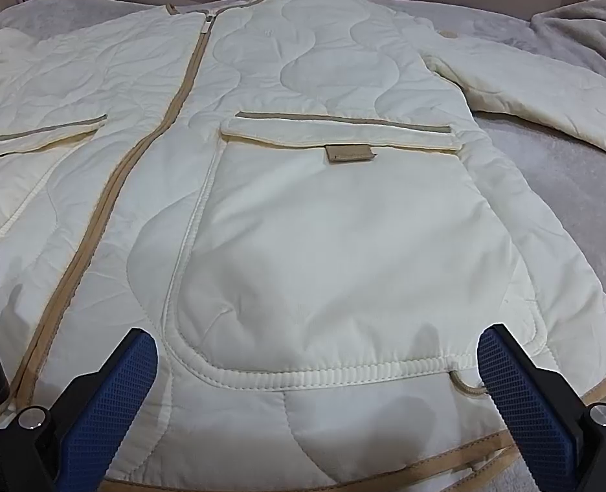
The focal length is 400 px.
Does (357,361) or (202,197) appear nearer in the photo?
(357,361)

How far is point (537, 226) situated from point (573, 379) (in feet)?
0.284

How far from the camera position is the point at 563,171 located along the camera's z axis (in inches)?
11.01

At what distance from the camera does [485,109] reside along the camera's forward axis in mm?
309

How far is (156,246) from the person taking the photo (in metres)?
0.176

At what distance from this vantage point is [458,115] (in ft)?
0.873

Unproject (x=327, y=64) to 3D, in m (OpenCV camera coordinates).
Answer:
(0.020, -0.154, 0.317)

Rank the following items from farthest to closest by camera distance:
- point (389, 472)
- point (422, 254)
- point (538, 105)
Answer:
point (538, 105), point (422, 254), point (389, 472)

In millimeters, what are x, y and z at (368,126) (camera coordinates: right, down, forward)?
(42, -76, 247)

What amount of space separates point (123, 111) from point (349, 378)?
0.267 metres

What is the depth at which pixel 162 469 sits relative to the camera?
11.1 centimetres

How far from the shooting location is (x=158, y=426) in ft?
0.397

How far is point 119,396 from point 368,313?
9.3 centimetres

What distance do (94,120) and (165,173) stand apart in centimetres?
11.2

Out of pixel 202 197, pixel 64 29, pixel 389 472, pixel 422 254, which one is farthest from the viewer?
pixel 64 29

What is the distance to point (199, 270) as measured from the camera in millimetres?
163

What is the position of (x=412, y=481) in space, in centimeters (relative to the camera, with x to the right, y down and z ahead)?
(3.3, 7.5, 10.8)

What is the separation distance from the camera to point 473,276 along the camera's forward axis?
0.522 ft

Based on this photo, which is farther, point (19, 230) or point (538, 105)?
point (538, 105)

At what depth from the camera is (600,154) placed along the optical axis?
30.7 centimetres

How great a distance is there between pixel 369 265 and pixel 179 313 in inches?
3.08

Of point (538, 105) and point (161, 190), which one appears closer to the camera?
point (161, 190)
